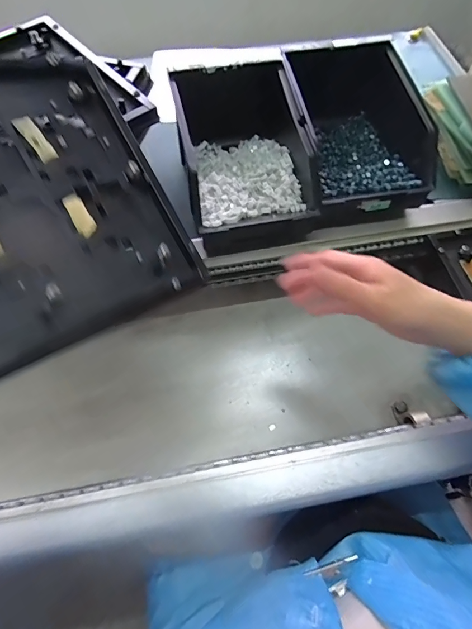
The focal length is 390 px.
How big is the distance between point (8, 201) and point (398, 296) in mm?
316

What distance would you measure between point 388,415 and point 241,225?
1.024 ft

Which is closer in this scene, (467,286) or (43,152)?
(43,152)

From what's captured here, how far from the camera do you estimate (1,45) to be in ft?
1.459

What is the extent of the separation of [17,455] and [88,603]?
0.675 metres

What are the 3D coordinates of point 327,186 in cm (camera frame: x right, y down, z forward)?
(12.1, -17.0, 51.1)

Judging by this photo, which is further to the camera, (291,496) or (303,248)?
(303,248)

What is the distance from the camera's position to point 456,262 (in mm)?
497

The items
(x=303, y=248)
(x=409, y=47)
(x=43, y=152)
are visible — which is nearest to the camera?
(x=43, y=152)

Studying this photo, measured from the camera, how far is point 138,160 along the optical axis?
0.354m

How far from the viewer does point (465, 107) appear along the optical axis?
542 mm

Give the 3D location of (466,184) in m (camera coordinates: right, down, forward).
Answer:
(0.328, -0.185, 0.549)

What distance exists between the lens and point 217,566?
1.621 feet

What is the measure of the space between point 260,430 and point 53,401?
0.266m

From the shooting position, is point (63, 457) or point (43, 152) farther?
point (63, 457)

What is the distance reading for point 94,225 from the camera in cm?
31.9

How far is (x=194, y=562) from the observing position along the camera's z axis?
50.5cm

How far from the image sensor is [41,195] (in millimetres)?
304

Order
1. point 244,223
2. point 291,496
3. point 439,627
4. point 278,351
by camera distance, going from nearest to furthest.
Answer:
point 439,627 < point 291,496 < point 244,223 < point 278,351

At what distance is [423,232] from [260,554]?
473mm

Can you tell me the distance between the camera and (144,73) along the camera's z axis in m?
0.453

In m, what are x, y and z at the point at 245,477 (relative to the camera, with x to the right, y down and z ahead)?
(0.009, 0.156, 0.370)

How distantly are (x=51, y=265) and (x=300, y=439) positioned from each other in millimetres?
366
